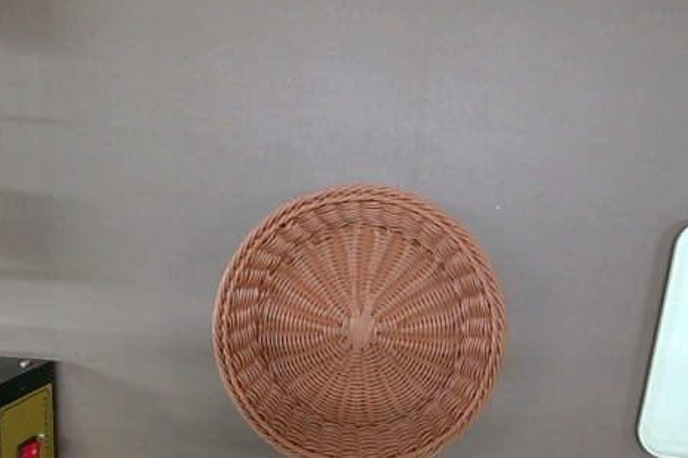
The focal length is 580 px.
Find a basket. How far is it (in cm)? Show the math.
Position in the image: (359, 319)
Edges: (214, 329), (504, 329)
Span in pixels = 504 - 214 = 290 px
Actual span: about 28.8 cm
Depth = focal length * actual span / span in pixels = 580 * 28.8 / 290 = 57.6 cm
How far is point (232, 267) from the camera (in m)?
0.560
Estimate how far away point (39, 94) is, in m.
0.593
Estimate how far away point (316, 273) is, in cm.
60.6
